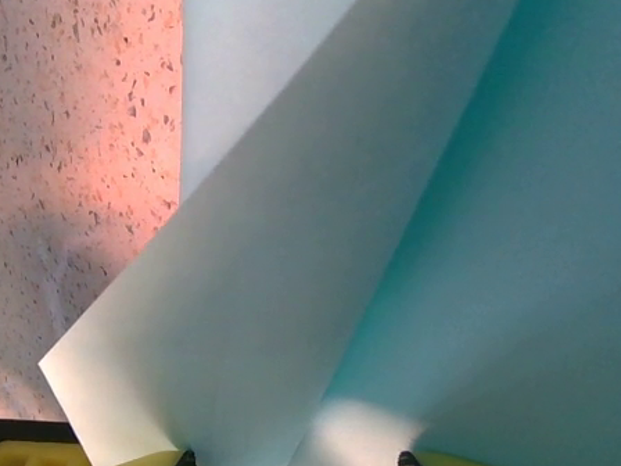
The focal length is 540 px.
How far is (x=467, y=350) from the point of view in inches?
3.12

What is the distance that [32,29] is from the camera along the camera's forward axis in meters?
0.150

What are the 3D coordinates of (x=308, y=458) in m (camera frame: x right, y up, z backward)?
(0.000, -0.046, -0.107)

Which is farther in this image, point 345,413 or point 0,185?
point 0,185

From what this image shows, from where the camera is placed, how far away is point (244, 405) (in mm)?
94

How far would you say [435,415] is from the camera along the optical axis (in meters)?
0.085

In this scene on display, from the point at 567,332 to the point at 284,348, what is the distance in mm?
43

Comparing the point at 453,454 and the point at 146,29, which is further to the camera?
the point at 146,29

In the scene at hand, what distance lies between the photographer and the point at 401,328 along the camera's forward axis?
8.6 centimetres

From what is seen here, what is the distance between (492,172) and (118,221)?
0.101 m

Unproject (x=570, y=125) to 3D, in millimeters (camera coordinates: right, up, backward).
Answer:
(30, 12, -65)

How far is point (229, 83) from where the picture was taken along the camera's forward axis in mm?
100

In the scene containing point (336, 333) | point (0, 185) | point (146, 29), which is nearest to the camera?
point (336, 333)

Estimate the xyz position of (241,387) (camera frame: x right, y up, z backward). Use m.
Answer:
(-0.012, -0.027, -0.093)

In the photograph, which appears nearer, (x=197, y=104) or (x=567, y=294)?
(x=567, y=294)

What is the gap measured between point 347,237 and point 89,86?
0.089 m

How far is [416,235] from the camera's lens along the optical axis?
8.1 cm

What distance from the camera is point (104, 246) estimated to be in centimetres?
14.8

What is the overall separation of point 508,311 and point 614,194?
0.020 meters

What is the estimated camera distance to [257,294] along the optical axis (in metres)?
0.087

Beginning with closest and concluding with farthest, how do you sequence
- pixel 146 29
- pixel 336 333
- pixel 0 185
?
pixel 336 333 → pixel 146 29 → pixel 0 185

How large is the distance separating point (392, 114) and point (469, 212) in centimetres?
1.7
